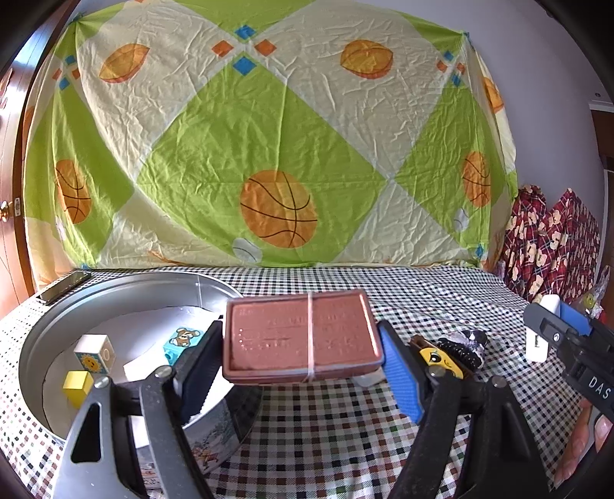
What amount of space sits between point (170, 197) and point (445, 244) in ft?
2.18

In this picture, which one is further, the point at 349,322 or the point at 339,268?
the point at 339,268

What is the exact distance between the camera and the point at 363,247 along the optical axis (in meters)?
0.52

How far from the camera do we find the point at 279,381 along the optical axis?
0.09m

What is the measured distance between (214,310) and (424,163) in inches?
20.97

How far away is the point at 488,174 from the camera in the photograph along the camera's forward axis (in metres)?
0.48

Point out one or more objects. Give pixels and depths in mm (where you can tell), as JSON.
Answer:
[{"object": "blue bear block", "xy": [183, 340], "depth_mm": 204}, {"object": "dark phone-like slab", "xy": [63, 286]}, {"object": "yellow toy", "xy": [441, 359]}, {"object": "round metal tin", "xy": [38, 338]}, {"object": "white sun cube", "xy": [94, 355]}, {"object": "yellow cube", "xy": [78, 386]}]

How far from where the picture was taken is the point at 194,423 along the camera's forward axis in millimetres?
94

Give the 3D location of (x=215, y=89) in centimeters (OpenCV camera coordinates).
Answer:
(-16.5, -33.7, 34.3)

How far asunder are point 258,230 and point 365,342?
0.40m

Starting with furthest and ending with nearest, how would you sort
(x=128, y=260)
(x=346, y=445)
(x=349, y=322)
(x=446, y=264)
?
(x=446, y=264) → (x=128, y=260) → (x=346, y=445) → (x=349, y=322)

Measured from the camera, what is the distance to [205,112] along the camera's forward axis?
35.6cm

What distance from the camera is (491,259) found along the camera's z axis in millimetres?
576

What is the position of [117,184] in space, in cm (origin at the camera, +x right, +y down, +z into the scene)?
(-40.0, -17.0, 37.7)

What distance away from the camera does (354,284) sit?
1.469 ft

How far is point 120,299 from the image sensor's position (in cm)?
26.1

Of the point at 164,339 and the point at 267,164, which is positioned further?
the point at 267,164

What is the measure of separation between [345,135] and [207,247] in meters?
0.37
